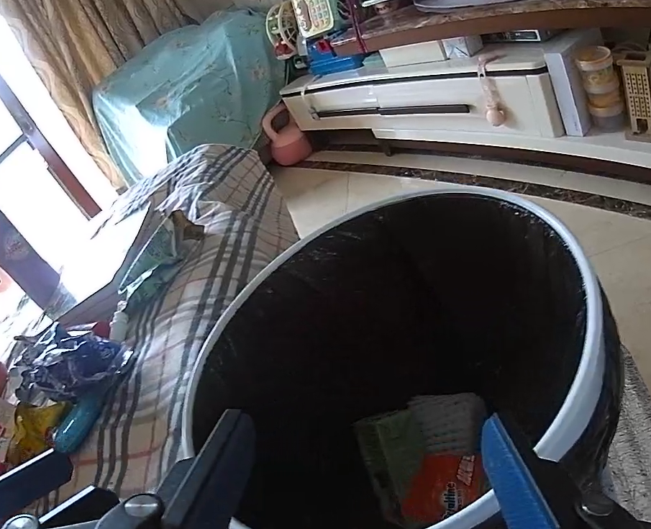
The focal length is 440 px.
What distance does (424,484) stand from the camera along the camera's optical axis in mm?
249

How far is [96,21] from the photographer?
2.037 m

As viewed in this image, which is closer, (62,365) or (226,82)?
(62,365)

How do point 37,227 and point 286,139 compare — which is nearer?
point 286,139

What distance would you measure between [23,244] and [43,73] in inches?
81.14

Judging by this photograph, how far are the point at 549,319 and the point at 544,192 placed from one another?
2.933ft

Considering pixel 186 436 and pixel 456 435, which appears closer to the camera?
pixel 186 436

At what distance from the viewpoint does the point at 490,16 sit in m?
0.854

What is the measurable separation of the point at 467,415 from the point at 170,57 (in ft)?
6.891

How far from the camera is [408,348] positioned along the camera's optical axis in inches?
11.73

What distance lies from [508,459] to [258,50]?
187.8 cm

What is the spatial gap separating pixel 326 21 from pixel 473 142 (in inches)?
27.79

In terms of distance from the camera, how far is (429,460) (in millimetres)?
261

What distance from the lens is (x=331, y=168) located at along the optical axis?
1.657 metres

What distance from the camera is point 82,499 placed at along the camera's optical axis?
123mm

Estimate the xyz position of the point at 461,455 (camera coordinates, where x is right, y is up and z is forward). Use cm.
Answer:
(8.6, -12.2, 25.5)

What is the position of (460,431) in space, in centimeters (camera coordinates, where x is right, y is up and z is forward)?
(8.9, -11.1, 27.0)

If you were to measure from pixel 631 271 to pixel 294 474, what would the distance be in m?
0.753

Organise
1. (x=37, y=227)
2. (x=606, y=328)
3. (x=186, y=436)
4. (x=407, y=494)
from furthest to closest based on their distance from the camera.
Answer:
(x=37, y=227), (x=407, y=494), (x=186, y=436), (x=606, y=328)

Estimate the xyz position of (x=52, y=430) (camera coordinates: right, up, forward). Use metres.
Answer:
(-0.215, -0.121, 0.279)

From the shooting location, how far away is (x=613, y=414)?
0.128m

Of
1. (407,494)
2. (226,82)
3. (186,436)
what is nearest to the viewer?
(186,436)

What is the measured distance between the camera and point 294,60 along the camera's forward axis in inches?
67.02
